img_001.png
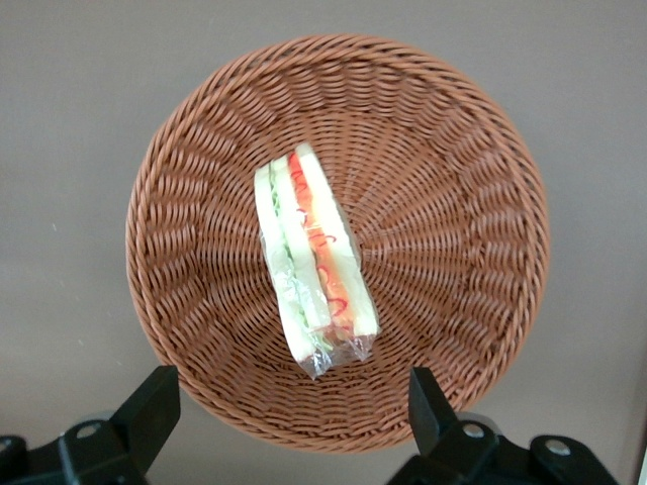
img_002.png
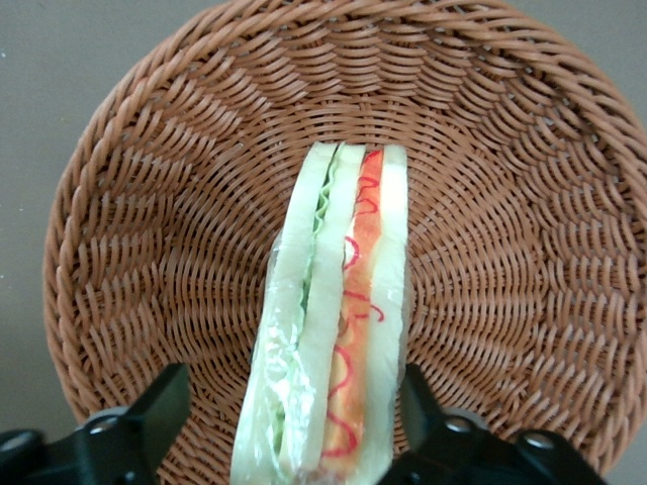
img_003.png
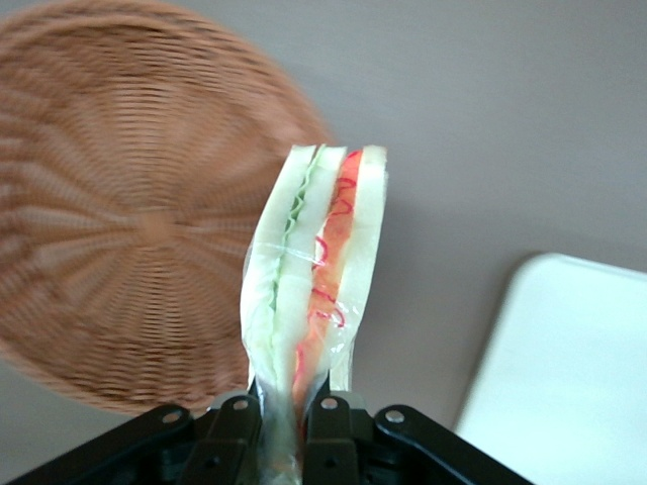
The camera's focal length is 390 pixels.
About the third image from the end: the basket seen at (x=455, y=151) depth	291 mm.
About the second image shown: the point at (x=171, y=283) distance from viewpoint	221 mm.
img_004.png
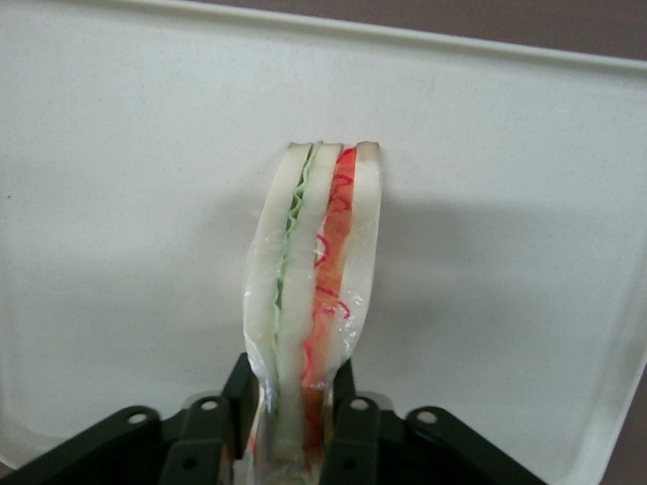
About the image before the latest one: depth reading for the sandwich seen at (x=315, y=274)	142 mm.
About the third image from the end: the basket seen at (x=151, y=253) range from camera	215 mm.
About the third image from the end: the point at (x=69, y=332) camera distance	184 mm.
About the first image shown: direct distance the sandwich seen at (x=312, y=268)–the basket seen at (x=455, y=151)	150 mm.
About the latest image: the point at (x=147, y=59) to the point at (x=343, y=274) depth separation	41 mm.
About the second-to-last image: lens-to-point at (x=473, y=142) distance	308 mm.
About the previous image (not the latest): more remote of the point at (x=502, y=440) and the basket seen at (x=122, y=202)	The point at (x=502, y=440).
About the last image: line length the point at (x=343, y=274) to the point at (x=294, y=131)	86 mm.
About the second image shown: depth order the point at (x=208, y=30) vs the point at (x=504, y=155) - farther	The point at (x=504, y=155).
